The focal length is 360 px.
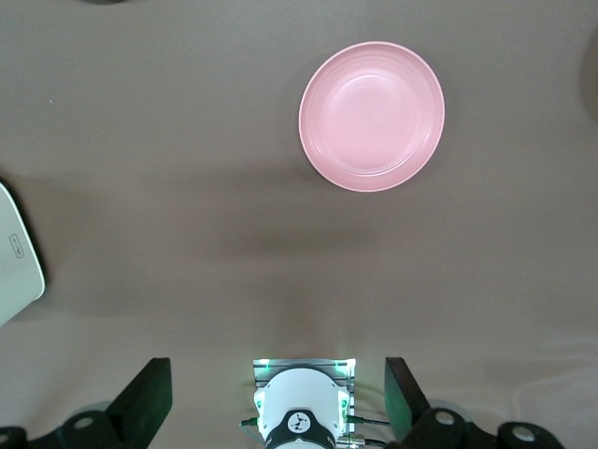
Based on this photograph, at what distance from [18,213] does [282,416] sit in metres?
0.538

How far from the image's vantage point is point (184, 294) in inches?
24.75

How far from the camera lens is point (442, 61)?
0.484 m

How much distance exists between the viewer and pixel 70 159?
0.539 meters

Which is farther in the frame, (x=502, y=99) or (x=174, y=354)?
(x=174, y=354)

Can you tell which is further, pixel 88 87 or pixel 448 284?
pixel 448 284

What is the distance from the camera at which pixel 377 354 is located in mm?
675

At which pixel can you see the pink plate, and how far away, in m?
(372,115), 0.508 m

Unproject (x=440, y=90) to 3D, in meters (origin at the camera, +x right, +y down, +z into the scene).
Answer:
(0.182, -0.182, 0.473)

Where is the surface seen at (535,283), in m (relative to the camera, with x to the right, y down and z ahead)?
(0.399, 0.094, 0.613)

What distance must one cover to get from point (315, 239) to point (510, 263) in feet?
1.076

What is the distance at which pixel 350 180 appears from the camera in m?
0.530

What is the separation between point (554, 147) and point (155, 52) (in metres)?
0.580

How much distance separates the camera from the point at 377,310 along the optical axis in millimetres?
637

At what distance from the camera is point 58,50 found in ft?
1.584

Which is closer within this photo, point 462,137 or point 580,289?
point 462,137

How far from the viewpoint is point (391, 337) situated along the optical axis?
659 mm

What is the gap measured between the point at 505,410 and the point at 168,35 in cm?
89.3
